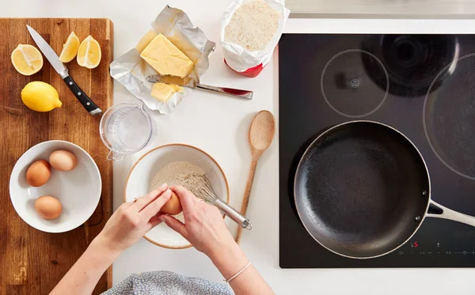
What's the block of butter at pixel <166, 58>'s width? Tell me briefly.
Somewhere near 0.065 m.
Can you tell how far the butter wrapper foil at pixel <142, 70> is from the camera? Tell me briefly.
Somewhere near 1.190 m.
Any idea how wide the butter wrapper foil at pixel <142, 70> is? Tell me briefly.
That'd be about 0.191 m.
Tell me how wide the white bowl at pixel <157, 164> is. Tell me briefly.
About 0.210 m, judging by the image.
